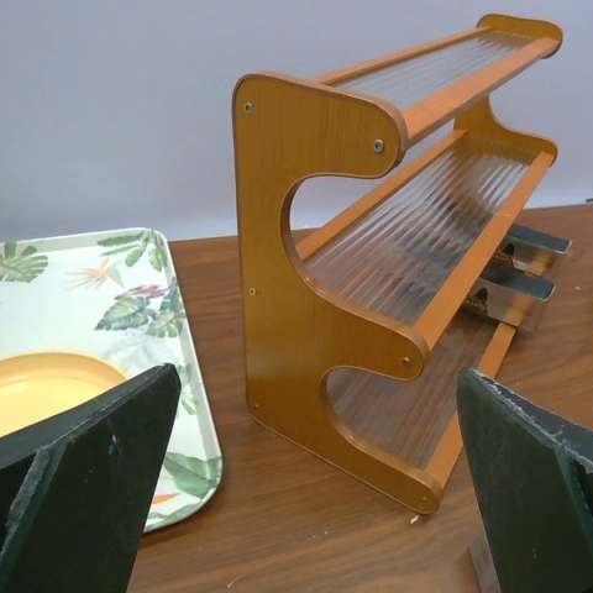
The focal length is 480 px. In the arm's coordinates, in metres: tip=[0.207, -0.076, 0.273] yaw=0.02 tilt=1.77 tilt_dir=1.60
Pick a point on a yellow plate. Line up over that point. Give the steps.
Yellow plate: pixel (4, 395)
Spot straight below the gripper: below the picture
Gap right in the picture ≈ -0.277 m
Gap up in the picture ≈ 0.193 m
Picture right, in the arm's axes = (cos(yaw), sin(yaw)) = (cos(0.02), sin(0.02)) = (1.000, 0.020)
Picture up, in the arm's axes = (-sin(yaw), cos(yaw)) = (-0.020, 1.000)
Move = gap right × picture right + gap up × picture up = -0.277 × (1.000, 0.020) + 0.193 × (-0.020, 1.000) = (-0.281, 0.187) m
Target = tip + move = (0.207, -0.076) + (-0.281, 0.187) = (-0.074, 0.111) m
Distance to move = √((-0.281)² + 0.187²) = 0.338 m
Lined up before moving (within 0.02 m)? 0.338 ≥ 0.02, so no
